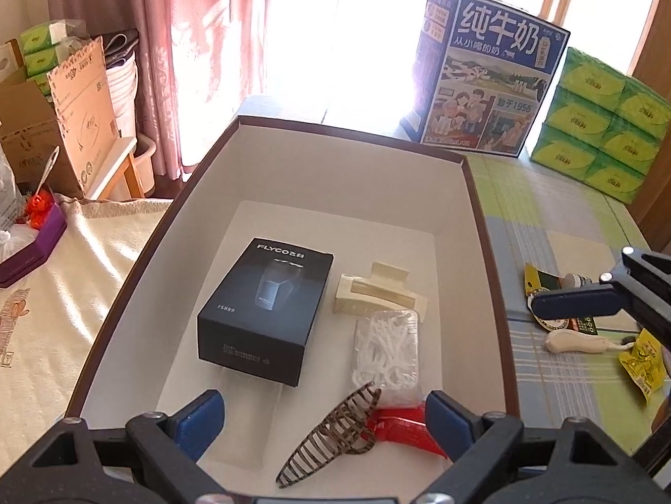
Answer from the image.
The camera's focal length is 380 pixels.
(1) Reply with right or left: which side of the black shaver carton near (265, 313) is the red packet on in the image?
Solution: right
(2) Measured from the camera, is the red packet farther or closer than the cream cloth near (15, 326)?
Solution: closer
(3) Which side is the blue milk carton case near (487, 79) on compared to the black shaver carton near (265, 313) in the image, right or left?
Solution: right
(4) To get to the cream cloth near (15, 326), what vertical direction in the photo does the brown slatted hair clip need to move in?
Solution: up
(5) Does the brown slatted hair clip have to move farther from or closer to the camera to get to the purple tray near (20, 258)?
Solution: farther
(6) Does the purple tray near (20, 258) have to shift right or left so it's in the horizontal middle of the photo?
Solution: right
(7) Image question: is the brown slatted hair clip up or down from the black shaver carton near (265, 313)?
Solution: down
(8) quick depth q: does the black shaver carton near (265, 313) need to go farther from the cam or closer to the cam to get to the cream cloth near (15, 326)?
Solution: farther
